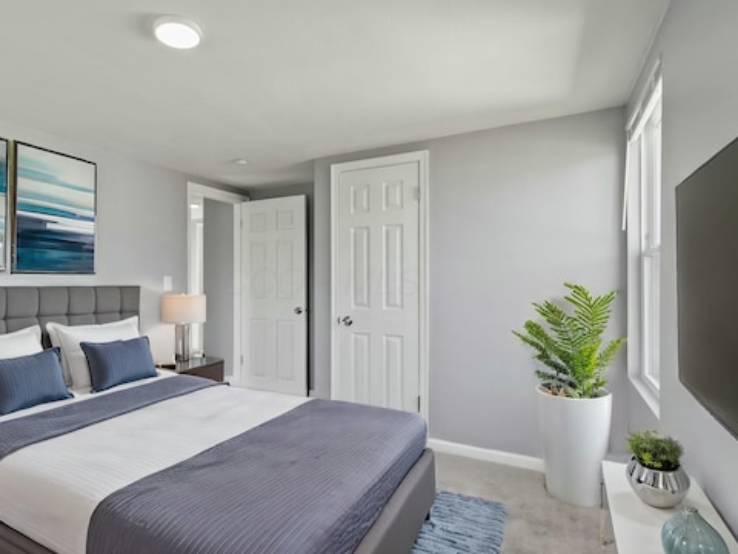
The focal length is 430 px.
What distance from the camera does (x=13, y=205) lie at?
2.67 metres

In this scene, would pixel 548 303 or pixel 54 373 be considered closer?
pixel 54 373

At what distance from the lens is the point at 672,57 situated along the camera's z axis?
73.0 inches

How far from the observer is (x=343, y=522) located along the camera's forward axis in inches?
54.8

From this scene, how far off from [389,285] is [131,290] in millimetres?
2173

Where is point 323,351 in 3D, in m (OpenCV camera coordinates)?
(-0.42, 0.67, 3.86)

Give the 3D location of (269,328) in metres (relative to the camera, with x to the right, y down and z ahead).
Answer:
(-1.11, 0.57, 4.67)

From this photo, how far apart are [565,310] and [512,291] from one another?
1.14 ft

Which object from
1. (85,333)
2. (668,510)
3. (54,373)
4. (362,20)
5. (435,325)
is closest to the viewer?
(668,510)

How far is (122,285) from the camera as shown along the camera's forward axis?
11.3 ft

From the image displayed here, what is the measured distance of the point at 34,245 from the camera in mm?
2808

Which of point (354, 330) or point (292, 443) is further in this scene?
point (354, 330)

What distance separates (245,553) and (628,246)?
2803 mm

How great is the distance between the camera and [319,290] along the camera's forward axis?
12.8 feet

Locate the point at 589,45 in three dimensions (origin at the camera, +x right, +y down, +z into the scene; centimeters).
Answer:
(103, -110, 220)

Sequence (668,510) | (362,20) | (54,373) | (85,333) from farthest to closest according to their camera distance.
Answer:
1. (85,333)
2. (54,373)
3. (362,20)
4. (668,510)

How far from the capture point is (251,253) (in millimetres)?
4740

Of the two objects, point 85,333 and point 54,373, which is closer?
point 54,373

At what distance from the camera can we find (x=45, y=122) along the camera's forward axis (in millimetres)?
2704

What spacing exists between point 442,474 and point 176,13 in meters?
3.03

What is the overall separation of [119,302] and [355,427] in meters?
2.37

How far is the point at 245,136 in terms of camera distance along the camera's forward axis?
10.5 feet

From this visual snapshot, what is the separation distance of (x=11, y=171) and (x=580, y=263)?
12.7ft
